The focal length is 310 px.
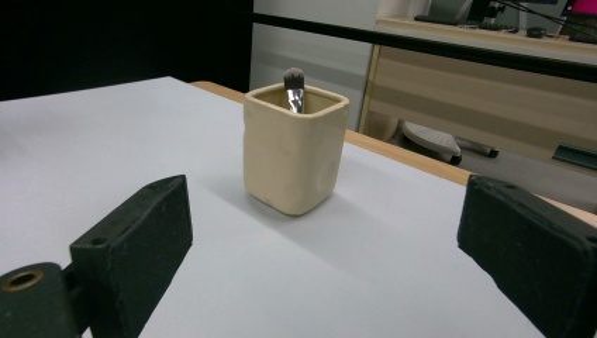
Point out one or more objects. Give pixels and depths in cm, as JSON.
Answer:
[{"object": "brush", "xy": [293, 89], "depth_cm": 31.0}]

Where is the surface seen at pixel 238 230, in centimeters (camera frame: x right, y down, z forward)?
(-5.3, 5.5, 27.5)

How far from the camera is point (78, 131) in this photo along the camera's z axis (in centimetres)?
41.7

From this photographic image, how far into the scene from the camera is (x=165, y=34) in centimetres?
142.7

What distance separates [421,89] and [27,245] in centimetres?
143.7

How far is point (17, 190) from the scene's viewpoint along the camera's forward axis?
29.7 cm

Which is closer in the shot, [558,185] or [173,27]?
[173,27]

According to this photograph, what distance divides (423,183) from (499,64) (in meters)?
0.752

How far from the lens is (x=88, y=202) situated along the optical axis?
0.291 m

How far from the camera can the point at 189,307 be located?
204 millimetres

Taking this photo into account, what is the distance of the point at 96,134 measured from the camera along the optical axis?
1.367 feet

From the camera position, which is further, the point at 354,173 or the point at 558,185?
the point at 558,185

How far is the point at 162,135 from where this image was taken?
43.0 centimetres

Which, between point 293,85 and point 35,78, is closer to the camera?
point 293,85

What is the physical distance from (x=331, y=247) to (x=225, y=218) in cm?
10.1

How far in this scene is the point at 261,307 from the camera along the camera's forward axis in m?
0.209

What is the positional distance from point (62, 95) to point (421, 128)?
6.083ft

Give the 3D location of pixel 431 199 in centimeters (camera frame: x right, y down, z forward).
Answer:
(15.2, 3.5, 34.6)
